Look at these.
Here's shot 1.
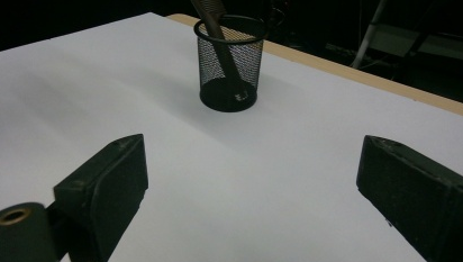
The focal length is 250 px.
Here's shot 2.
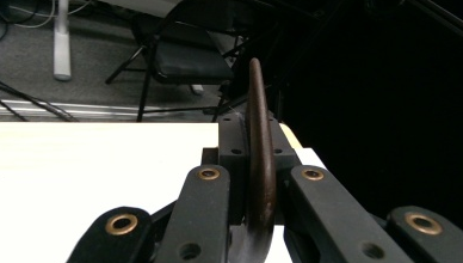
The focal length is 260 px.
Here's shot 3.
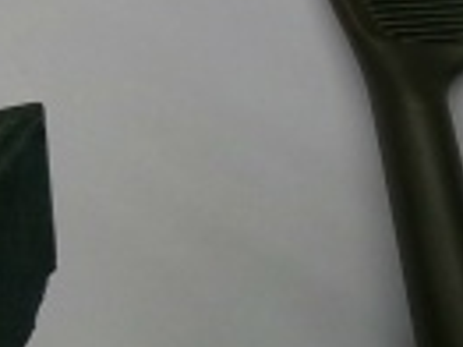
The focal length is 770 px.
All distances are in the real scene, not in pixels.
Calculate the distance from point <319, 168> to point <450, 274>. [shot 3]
1.7 inches
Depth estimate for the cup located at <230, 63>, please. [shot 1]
11.1 inches
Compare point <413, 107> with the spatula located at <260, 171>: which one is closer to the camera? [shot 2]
the spatula located at <260, 171>
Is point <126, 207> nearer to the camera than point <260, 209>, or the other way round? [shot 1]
point <126, 207>
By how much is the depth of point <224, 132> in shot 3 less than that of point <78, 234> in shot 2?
3.8 inches
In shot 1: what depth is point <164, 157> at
10.3 inches
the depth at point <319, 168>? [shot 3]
7.5 inches
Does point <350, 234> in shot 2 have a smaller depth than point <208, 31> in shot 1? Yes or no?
yes
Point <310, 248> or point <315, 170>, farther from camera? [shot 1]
point <315, 170>
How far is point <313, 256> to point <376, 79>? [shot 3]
1.8 inches
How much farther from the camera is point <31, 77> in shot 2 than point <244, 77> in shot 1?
35.2 inches
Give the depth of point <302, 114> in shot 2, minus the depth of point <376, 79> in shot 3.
50.6 inches
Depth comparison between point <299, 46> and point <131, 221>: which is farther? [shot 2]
point <299, 46>
